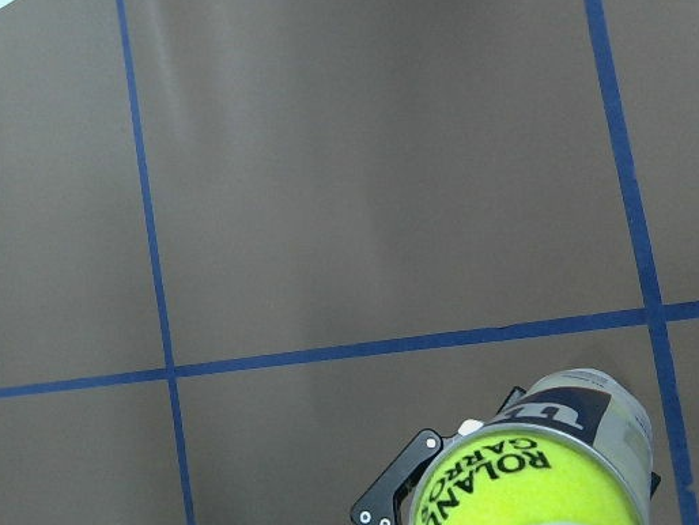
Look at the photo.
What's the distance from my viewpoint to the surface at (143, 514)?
0.587 m.
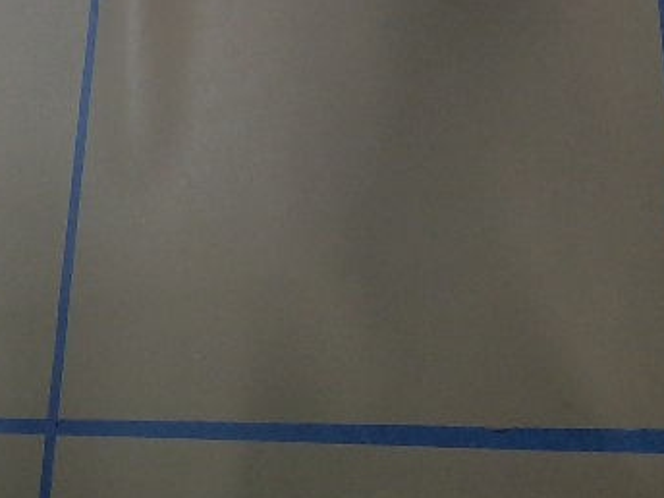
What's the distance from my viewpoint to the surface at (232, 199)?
0.540 m.
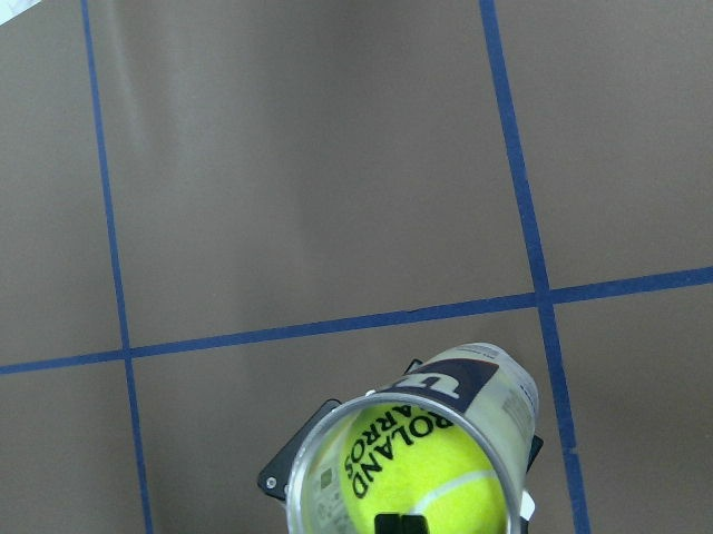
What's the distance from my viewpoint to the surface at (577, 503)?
0.343 m.
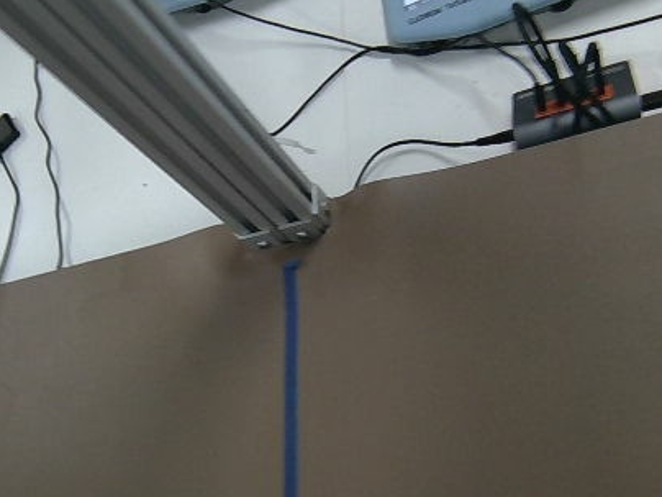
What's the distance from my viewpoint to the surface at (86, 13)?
0.371 m.
